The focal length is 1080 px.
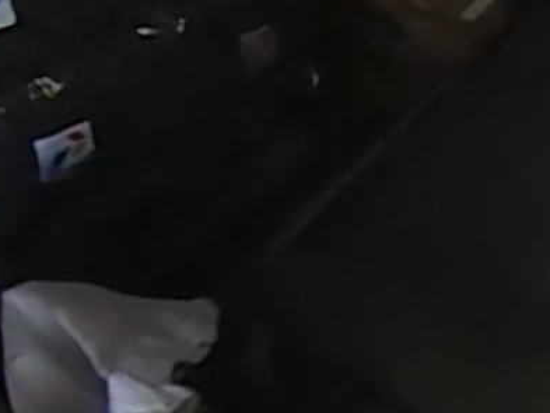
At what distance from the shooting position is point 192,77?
1175 mm

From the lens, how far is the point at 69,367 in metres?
1.019

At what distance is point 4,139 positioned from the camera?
1054mm

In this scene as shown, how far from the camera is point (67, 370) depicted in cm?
101.9

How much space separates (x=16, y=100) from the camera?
1068 millimetres

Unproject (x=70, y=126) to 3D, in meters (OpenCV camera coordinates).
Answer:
(-0.206, -0.080, 1.092)

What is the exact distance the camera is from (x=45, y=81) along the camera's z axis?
1.083 metres

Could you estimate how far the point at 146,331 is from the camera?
823 millimetres

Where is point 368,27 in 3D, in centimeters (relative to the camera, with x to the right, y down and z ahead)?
(10.9, -20.8, 125.3)

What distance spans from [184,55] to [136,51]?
0.178 feet

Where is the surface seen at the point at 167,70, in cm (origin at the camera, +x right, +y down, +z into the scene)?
(-11.6, -14.6, 116.2)

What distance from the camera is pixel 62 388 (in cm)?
100.9

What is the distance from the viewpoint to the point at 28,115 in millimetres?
1078
